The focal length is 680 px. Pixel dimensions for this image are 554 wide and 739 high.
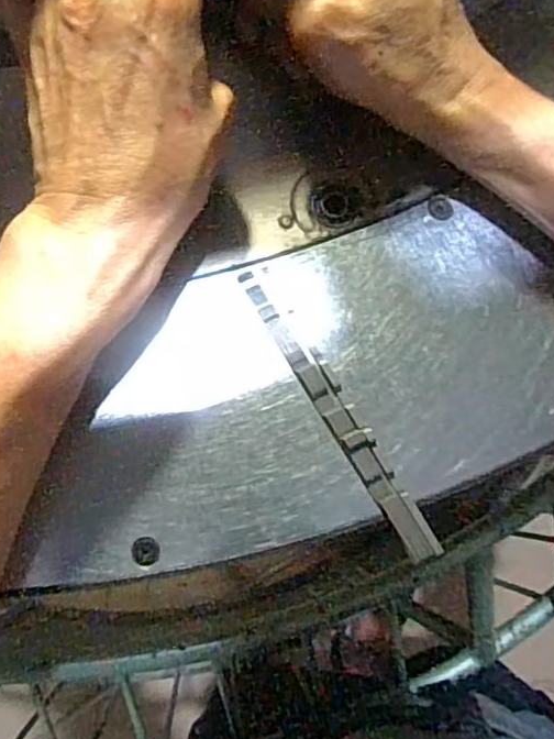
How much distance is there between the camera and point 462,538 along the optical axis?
0.589 metres

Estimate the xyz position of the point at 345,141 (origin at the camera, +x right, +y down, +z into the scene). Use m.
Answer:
(0.032, -0.110, 0.318)

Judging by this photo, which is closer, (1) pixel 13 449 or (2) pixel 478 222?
(1) pixel 13 449

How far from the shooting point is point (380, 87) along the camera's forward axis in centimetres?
26.8

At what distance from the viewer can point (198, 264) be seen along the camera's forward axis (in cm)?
30.3

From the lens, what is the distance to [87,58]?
21.8cm

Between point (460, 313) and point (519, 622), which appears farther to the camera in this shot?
point (519, 622)

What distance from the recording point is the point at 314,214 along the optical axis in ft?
1.024

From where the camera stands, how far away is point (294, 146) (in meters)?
0.316

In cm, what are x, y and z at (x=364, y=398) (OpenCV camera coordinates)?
(3.6, 1.0, 30.0)

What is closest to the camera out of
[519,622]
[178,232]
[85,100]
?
[85,100]

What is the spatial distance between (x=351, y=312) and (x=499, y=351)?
0.218ft

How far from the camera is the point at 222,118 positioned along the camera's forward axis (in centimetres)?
24.9

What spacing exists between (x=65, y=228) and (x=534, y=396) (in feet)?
0.688

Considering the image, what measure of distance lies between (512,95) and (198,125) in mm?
128

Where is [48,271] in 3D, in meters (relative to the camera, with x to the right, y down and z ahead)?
(-0.080, -0.035, 0.227)

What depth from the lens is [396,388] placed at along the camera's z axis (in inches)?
11.94

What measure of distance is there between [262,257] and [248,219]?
0.020 metres

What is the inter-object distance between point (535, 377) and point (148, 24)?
0.216m

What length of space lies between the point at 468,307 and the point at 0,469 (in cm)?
20.7

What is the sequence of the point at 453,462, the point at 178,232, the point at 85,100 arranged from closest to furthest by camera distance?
1. the point at 85,100
2. the point at 178,232
3. the point at 453,462

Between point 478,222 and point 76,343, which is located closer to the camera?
point 76,343

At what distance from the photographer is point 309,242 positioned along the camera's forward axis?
0.309 metres
